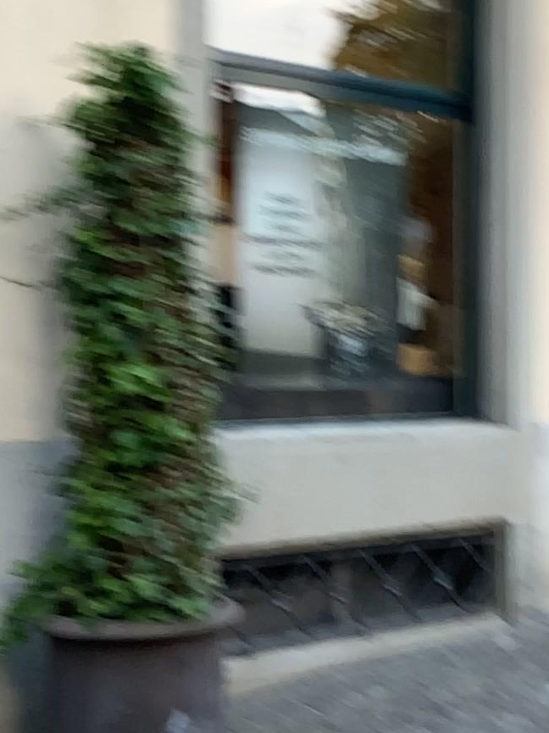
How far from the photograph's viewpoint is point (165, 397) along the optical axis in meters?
4.08

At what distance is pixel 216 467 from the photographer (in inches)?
190

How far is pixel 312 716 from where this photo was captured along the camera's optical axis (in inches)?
169

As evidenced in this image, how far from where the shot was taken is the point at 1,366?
426cm

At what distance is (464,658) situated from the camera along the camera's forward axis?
4796 millimetres

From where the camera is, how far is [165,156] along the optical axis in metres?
4.11

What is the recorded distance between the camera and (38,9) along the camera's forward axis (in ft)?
14.2

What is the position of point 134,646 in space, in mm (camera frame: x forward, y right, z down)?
(3849, -393, 783)

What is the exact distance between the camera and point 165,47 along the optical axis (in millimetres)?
4650

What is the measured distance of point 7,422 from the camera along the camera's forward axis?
4.27 metres
